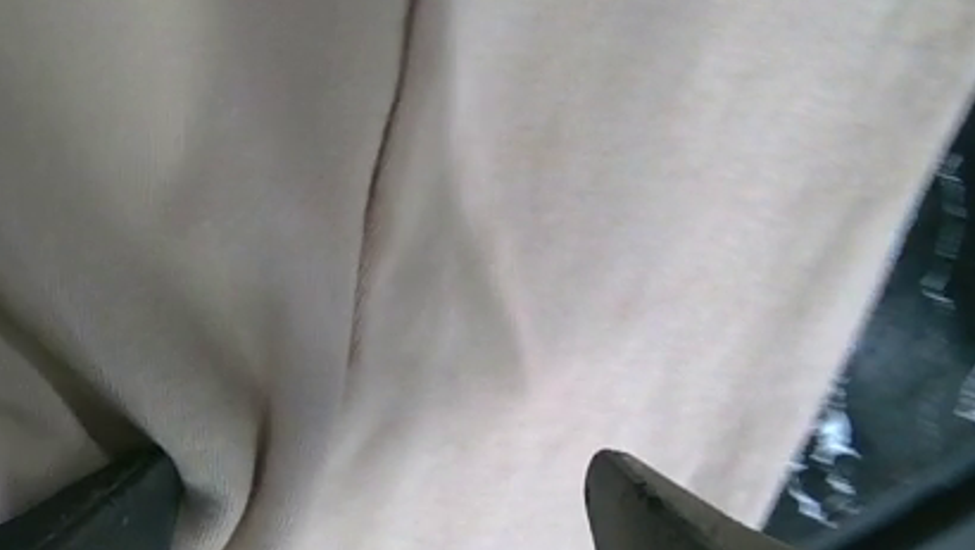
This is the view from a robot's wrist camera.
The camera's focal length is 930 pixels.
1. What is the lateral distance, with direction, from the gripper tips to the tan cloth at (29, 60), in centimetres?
4.0 to the left
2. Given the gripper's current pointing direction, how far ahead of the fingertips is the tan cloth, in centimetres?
1.4
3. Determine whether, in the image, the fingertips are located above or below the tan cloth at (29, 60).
below
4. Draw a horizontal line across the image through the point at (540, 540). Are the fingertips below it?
no
